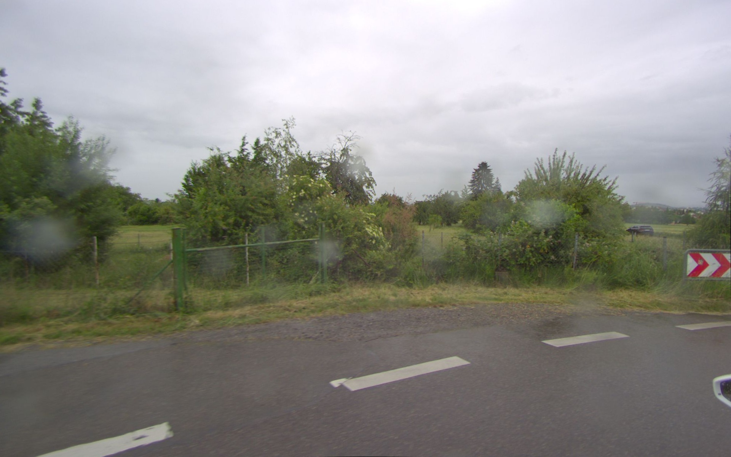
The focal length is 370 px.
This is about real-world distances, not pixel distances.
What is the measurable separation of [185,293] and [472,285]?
21.4 ft

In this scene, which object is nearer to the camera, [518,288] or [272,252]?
[518,288]

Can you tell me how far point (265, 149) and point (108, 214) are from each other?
31.5 ft

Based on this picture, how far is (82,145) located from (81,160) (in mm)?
529

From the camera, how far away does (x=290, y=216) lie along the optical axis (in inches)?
522

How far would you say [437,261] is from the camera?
10171 mm

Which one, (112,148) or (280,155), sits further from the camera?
(280,155)

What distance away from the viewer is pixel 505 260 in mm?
9822

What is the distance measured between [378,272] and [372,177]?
32038 mm

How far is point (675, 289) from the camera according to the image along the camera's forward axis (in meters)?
8.22

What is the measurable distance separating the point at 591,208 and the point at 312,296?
627 inches

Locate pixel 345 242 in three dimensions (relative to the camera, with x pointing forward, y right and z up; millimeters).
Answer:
(10552, -637, -296)

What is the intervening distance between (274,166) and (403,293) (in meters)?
14.9

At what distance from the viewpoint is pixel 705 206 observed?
19.1 m

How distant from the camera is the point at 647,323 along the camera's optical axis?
8.71 m

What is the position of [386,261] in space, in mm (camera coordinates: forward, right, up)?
(10804, 523, -830)

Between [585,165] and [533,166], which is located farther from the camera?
[533,166]

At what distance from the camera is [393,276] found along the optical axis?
32.9 ft

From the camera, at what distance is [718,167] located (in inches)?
746

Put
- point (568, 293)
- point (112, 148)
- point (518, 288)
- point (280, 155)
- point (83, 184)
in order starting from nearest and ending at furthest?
point (568, 293) → point (518, 288) → point (83, 184) → point (112, 148) → point (280, 155)

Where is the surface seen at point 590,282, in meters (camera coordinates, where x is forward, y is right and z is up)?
(9.08, 5.37, -1.20)

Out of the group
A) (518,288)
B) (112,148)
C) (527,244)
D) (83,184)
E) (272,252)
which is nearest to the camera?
(518,288)

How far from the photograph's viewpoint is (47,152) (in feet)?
43.4
